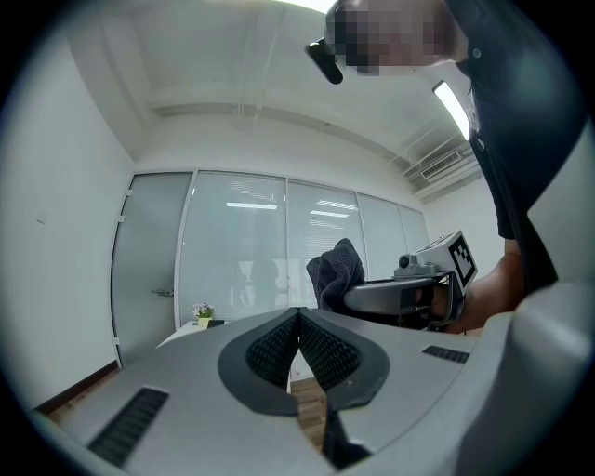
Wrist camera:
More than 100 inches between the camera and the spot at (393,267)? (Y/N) N.
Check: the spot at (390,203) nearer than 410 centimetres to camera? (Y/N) Y.
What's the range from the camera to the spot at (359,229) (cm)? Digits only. 175.4
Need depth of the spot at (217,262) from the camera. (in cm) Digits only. 120.3
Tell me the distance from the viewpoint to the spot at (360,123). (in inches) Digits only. 66.8
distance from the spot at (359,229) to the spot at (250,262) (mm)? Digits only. 1394
